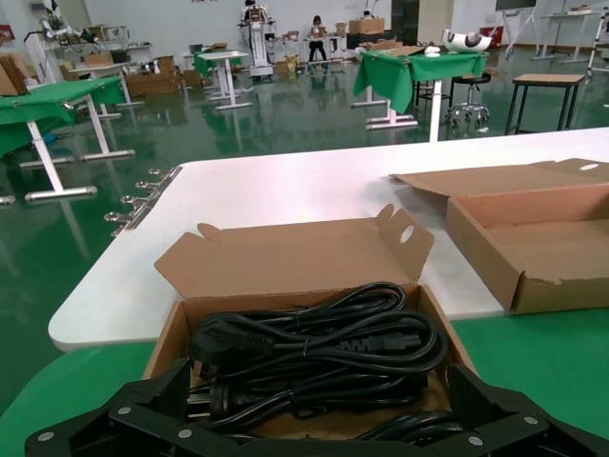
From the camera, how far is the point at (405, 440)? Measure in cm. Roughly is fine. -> 23 cm
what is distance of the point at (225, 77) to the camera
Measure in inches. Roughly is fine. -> 214 in
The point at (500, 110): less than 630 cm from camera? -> yes
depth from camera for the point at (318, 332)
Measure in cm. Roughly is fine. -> 34 cm
